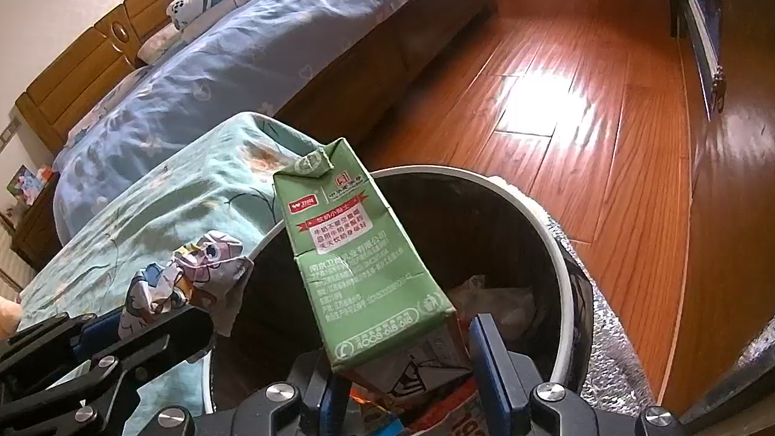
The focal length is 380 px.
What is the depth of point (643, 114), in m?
0.824
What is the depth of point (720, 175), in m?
0.301
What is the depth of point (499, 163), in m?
0.893
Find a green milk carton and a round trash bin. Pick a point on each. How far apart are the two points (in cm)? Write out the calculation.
Green milk carton: pixel (374, 295), depth ≈ 9.3 cm
Round trash bin: pixel (465, 223), depth ≈ 22.9 cm
Gap in the image plane ≈ 4.7 cm
Depth gap = 22.9 - 9.3 = 13.6 cm
Straight-line distance = √(gap in the image plane² + depth gap²) = √(4.7² + 13.6²) = 14.4 cm
